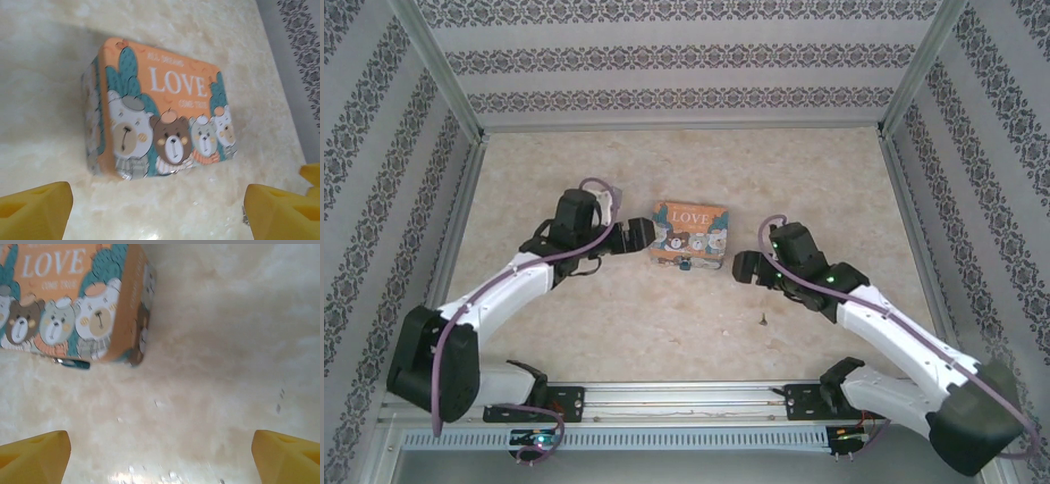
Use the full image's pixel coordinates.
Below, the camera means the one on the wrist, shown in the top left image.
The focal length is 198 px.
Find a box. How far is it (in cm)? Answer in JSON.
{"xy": [160, 110], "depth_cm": 19.3}
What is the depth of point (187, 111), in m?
0.216
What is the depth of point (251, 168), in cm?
40.2
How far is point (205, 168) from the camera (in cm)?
32.1
